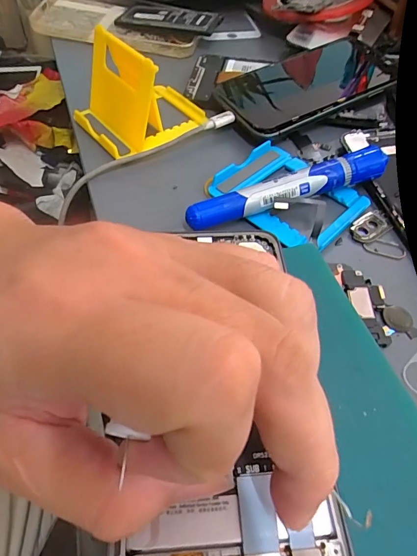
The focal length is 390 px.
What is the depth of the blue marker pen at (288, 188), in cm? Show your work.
Edge pixels: (186, 223), (388, 156)
Real size across the line of sight: about 12.9 cm
Size in the image = sqrt((388 - 186)^2 + (223 - 156)^2) = 213 px
Depth = focal length * real size / size in the image = 390 * 12.9 / 213 = 23.6 cm
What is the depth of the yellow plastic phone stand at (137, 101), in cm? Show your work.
Edge pixels: (95, 27), (197, 126)
Real size across the line of sight: about 9.8 cm
Size in the image = sqrt((197 - 95)^2 + (126 - 27)^2) = 142 px
Depth = focal length * real size / size in the image = 390 * 9.8 / 142 = 26.9 cm
